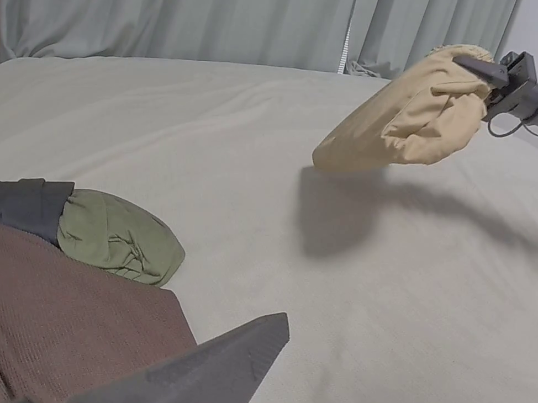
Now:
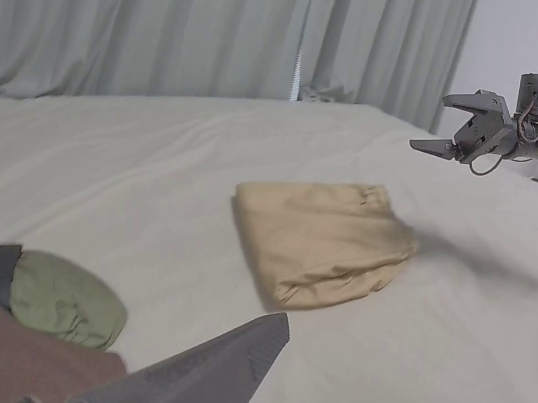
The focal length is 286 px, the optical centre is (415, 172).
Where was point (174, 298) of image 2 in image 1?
[231, 244]
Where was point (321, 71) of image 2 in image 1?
[369, 47]
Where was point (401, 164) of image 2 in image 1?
hidden
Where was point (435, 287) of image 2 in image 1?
[487, 255]
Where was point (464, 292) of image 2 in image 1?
[514, 263]
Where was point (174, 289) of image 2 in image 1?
[231, 235]
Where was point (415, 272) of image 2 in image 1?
[467, 240]
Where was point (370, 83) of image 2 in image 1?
[416, 62]
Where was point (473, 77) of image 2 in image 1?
hidden
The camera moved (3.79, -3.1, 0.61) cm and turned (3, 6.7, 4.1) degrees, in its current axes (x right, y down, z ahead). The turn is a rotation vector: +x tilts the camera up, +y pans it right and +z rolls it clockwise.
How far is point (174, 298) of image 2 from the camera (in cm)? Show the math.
In image 1: (231, 244)
Lens distortion: too large to triangulate
Estimated depth: about 23.8 cm
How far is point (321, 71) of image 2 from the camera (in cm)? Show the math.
In image 1: (369, 47)
Lens distortion: too large to triangulate
Estimated depth: about 141.6 cm
